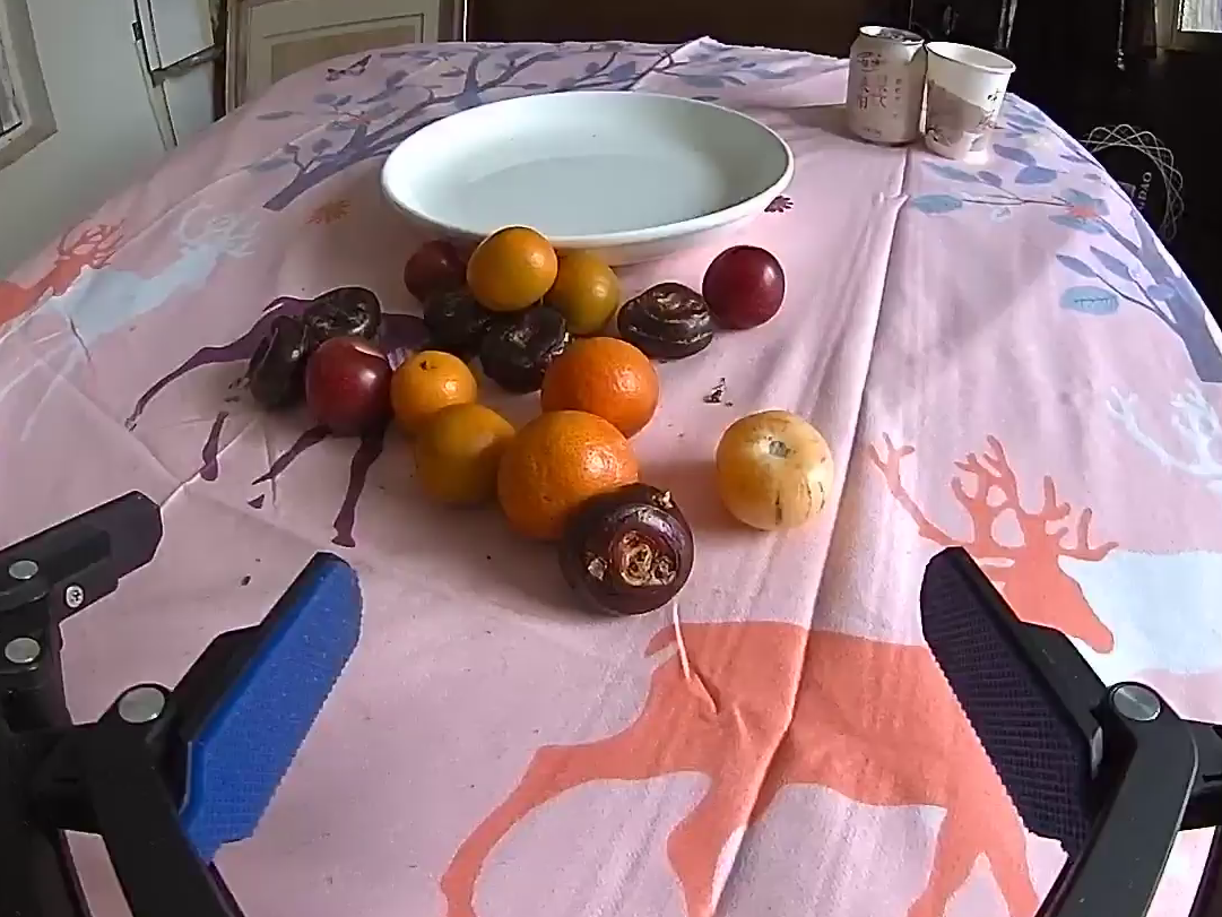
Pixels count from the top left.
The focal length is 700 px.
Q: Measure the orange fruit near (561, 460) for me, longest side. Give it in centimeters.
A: 4.6 cm
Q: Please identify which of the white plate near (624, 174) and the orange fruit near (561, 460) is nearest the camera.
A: the orange fruit
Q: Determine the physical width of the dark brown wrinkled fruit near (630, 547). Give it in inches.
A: 1.6 in
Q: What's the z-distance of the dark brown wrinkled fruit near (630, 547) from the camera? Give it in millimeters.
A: 205 mm
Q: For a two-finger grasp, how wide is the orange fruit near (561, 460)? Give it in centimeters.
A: 3.2 cm
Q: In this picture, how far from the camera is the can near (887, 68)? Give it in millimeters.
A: 489 mm
